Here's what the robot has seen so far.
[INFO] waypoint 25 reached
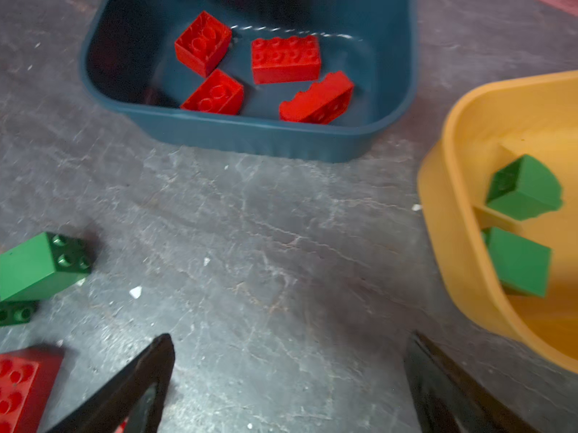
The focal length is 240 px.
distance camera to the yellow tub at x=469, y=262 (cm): 14.7
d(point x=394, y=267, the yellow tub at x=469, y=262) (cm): 5.7
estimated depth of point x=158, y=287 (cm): 19.6
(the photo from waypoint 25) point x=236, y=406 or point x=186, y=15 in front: point x=236, y=406
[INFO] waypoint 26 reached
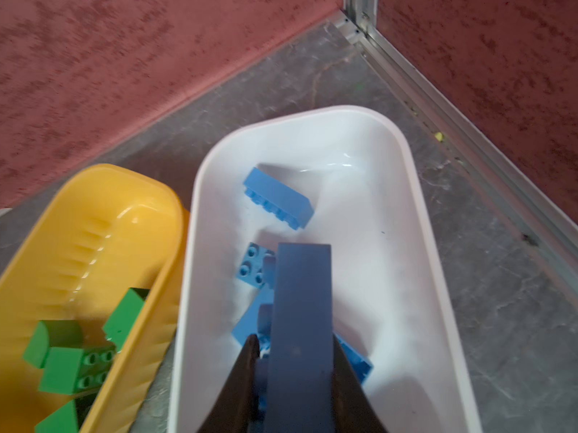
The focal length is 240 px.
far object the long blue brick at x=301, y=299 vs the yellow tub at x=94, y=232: yellow tub
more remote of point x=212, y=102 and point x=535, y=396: point x=212, y=102
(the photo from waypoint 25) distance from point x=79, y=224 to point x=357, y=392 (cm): 26.0
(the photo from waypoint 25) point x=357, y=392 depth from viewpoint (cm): 17.7
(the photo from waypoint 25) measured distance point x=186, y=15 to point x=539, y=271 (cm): 36.6
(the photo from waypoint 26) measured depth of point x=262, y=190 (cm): 21.8
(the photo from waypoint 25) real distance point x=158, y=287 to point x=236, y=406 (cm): 10.1
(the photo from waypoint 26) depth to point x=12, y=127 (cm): 30.0
